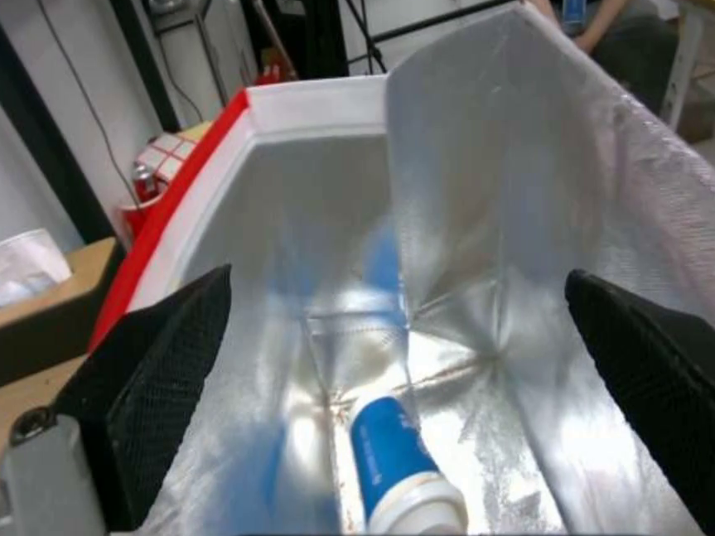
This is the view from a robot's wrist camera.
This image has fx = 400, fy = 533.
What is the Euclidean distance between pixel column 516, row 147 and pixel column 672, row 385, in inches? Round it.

Roughly 10 inches in a straight line.

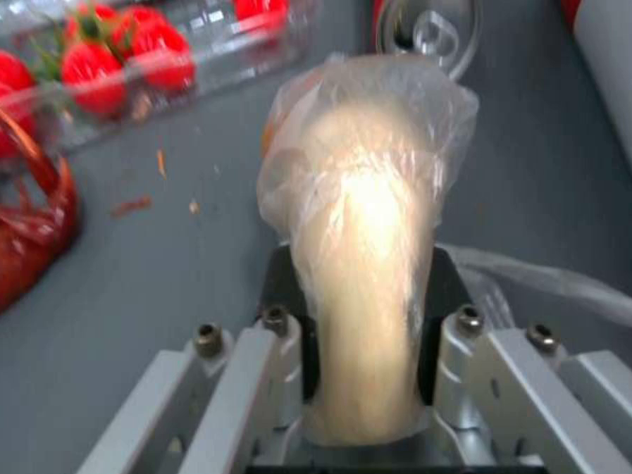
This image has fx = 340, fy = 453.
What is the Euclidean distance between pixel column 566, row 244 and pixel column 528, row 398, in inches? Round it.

Roughly 4 inches in a straight line.

